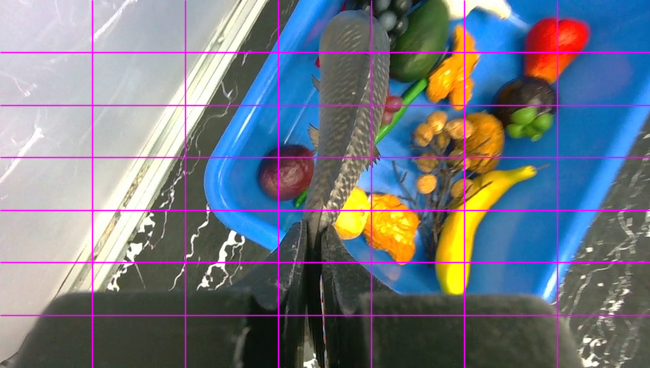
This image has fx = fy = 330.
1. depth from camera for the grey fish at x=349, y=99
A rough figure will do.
About 0.14 m
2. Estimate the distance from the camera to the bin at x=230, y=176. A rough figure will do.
About 0.26 m
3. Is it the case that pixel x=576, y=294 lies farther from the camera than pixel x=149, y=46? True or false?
True
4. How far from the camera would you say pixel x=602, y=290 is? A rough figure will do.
About 0.42 m
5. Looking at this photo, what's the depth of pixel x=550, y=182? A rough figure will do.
About 0.32 m
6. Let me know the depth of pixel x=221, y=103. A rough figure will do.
About 0.38 m
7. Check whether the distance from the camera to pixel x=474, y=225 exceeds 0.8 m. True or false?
False
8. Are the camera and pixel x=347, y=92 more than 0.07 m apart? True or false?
True
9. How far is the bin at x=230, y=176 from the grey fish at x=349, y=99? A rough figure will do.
About 0.15 m
